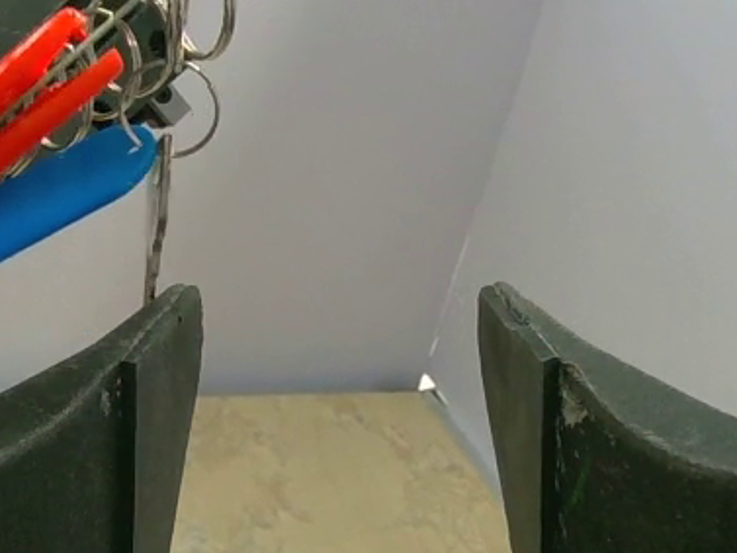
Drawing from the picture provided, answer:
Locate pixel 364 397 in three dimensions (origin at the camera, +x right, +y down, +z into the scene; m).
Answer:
(-0.006, 0.151, 0.987)

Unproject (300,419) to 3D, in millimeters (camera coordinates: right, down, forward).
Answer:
(-81, 165, 910)

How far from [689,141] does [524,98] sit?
0.252 metres

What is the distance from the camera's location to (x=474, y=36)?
0.866 m

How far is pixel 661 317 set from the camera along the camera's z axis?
725mm

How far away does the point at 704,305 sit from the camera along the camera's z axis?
0.684m

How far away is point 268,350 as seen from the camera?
96.2 cm

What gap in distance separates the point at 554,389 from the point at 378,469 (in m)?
0.791

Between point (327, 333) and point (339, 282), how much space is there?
0.073 m

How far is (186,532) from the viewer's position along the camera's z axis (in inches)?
28.05

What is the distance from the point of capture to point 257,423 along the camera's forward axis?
885 mm

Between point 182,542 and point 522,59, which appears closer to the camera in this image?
point 182,542

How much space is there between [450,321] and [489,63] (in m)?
0.340

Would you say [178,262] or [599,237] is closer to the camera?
[599,237]

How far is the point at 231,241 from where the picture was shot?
87.2 centimetres

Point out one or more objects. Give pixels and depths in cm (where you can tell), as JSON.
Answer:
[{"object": "silver key blade", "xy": [161, 237]}, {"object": "blue-headed key", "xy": [22, 225], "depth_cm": 12.5}]

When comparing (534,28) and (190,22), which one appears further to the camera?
(534,28)

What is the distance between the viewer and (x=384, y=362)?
3.431 ft
